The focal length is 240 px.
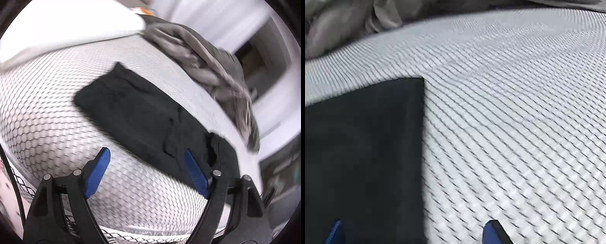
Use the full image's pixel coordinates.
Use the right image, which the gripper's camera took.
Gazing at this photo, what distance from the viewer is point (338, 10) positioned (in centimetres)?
59.8

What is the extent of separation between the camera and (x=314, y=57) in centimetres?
67.8

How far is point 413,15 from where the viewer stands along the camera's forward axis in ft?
2.235

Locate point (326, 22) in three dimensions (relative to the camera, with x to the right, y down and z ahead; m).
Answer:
(-0.369, -0.324, 0.607)

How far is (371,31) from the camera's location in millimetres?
697

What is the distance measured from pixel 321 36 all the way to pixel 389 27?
0.215 meters

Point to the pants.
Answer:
[333,176]

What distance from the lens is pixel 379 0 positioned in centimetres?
62.4

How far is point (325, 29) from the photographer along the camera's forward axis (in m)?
0.618

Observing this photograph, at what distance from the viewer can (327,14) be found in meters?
0.594

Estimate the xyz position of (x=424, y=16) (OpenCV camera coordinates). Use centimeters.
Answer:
(-8.3, -34.0, 70.6)

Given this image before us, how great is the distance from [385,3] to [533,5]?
1.433 feet

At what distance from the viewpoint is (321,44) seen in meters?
0.647

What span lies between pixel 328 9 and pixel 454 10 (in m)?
0.381
